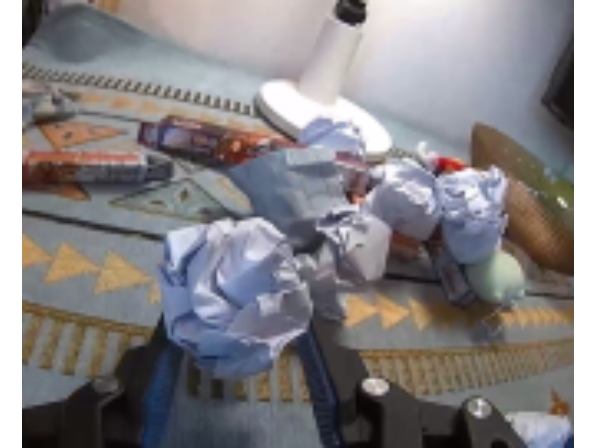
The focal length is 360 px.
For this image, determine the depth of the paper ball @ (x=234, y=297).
97 mm
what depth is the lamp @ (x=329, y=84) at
386 mm
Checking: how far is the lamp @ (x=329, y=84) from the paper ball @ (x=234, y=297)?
345 mm
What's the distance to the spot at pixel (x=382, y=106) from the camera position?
503 mm
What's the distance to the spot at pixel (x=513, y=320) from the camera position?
265 mm
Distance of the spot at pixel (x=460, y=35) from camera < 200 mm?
no
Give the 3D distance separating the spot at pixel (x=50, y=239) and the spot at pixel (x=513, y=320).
351 mm
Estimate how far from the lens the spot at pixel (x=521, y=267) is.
347 mm
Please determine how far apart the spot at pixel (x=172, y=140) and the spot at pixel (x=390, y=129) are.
331 mm
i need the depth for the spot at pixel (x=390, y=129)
477 mm
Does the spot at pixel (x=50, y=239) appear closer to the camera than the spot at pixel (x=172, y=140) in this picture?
yes
